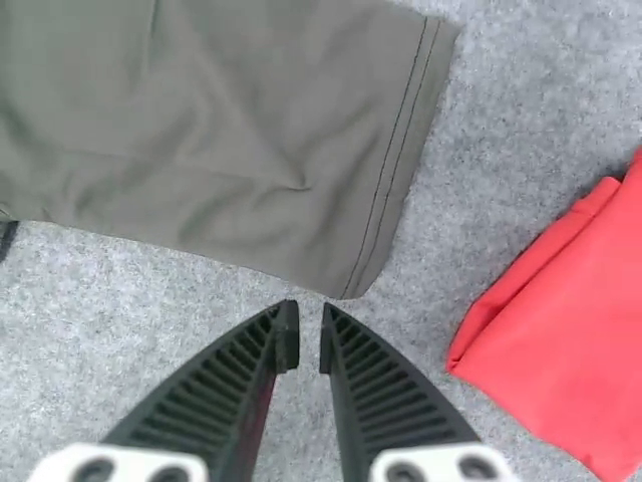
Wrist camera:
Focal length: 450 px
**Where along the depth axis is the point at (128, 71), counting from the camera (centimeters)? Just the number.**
24.3

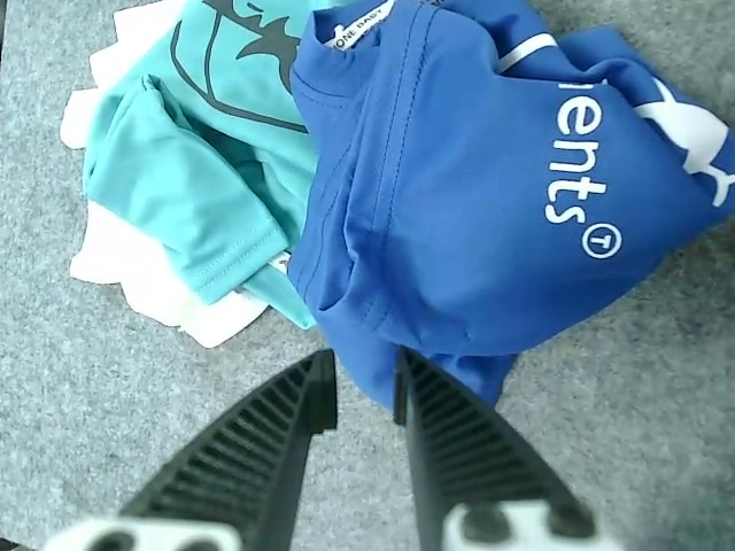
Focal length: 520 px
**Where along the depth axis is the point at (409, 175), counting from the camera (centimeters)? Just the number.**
20.3

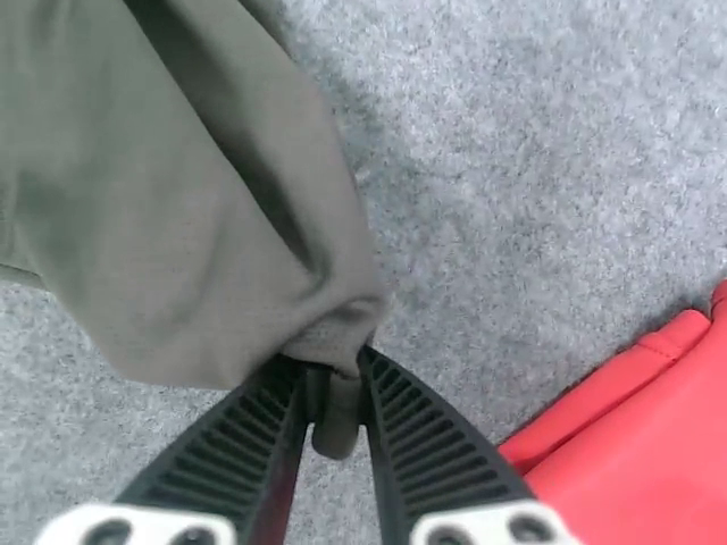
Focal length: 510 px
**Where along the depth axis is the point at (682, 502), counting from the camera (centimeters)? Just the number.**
23.3

